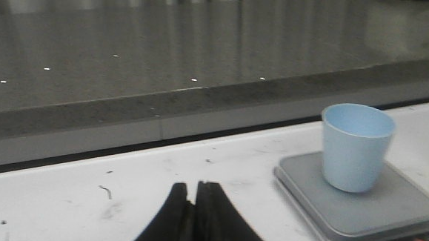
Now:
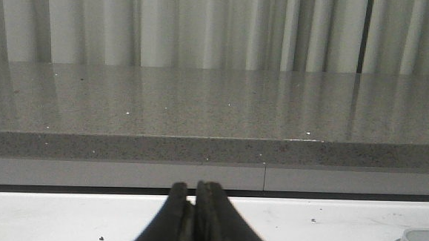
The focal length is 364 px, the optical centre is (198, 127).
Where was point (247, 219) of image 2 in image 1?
[148, 172]
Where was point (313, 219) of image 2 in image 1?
[207, 160]
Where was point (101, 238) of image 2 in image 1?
[3, 222]
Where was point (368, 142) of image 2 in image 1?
[247, 82]
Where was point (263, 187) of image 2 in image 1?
[160, 137]
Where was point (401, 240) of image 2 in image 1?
[277, 168]
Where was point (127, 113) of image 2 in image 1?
[2, 81]
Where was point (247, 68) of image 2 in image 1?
[131, 5]
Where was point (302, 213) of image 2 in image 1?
[198, 155]
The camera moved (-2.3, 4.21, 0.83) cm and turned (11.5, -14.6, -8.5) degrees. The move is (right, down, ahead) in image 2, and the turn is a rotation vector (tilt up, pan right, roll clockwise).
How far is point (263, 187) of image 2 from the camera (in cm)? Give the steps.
Match in image 1: (160, 137)
Lens distortion: small
Corrected for the turn = (160, 137) rotated by (-11.5, 14.6, 8.5) degrees = (247, 213)
Shift in y = 213 - 187 = 26 px
Pixels from centre = 213 - 127 = 86 px
Depth = (focal length · move down - pixels from centre · move ahead) / shift = (364 · 4.21 - 86 · 0.83) / 26 = (1532.44 - 71.38) / 26 = 1461.06 / 26 = 56.2 cm
